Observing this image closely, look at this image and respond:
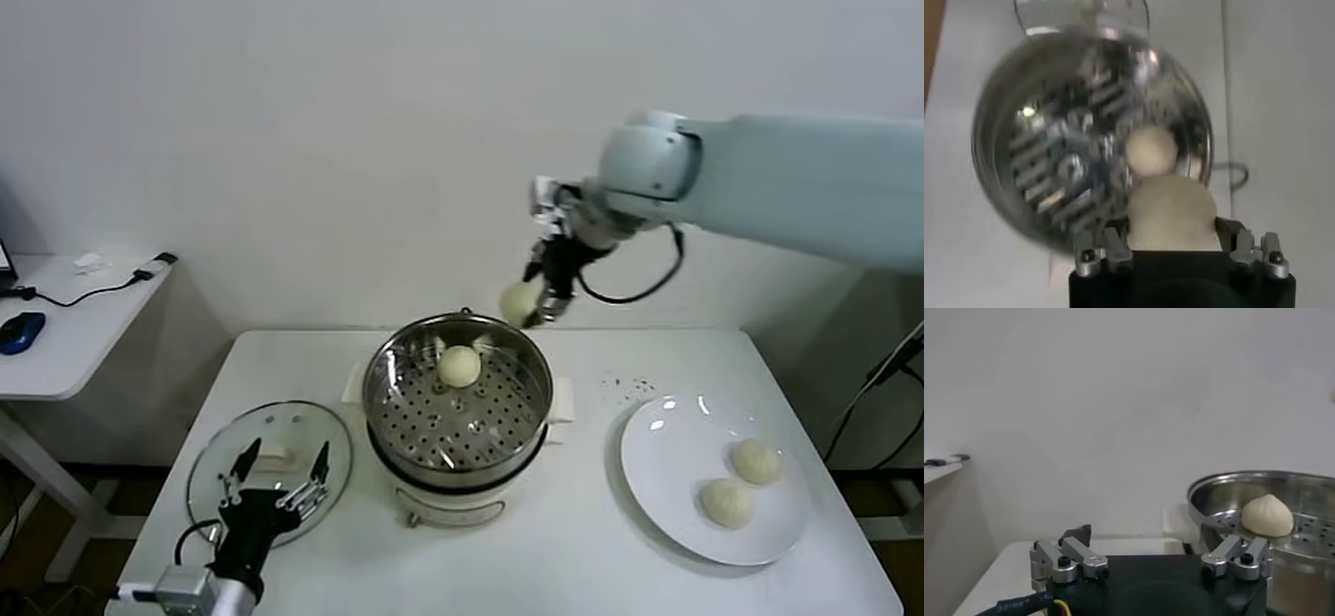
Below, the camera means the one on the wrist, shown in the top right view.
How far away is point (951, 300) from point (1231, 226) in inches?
19.14

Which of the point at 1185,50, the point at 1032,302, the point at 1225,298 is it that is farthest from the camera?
the point at 1185,50

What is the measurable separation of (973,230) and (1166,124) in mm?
373

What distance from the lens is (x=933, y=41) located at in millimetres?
1160

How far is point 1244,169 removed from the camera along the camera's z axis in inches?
24.97

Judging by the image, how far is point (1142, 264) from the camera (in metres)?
0.156

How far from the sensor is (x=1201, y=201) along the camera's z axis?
22.7 centimetres

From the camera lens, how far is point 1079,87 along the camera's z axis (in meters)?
0.408

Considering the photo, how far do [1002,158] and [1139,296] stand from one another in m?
0.302

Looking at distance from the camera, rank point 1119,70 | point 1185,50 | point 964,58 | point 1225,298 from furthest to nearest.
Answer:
point 1185,50, point 964,58, point 1119,70, point 1225,298

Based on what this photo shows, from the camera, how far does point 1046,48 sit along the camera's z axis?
1.196 feet

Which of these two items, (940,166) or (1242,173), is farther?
(1242,173)

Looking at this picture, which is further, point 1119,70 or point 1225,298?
point 1119,70

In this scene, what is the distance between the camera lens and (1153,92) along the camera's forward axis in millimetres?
415

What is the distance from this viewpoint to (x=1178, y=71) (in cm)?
39.8

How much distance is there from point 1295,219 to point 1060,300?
0.540m

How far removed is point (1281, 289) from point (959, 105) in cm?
58.9

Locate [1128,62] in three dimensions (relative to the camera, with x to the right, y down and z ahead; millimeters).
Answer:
(0, -130, 403)

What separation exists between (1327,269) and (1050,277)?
62.1cm

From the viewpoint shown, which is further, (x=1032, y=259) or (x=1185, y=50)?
(x=1185, y=50)

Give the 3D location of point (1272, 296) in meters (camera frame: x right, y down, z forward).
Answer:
(0.068, 0.068, 0.127)

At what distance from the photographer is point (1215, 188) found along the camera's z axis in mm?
609

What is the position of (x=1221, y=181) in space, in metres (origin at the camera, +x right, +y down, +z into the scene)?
(0.206, 0.061, 0.616)
